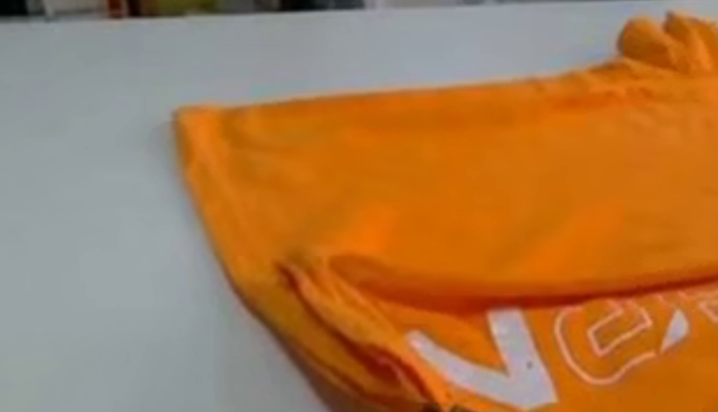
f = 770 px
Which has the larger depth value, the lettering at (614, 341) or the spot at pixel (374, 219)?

The spot at pixel (374, 219).

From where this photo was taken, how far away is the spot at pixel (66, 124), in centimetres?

47.8 centimetres.

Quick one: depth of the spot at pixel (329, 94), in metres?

0.517 metres.

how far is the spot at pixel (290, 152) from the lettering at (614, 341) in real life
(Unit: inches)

8.5 inches.

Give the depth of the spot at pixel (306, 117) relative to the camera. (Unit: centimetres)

46.5 centimetres.

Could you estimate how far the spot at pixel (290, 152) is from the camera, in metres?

0.432 metres.

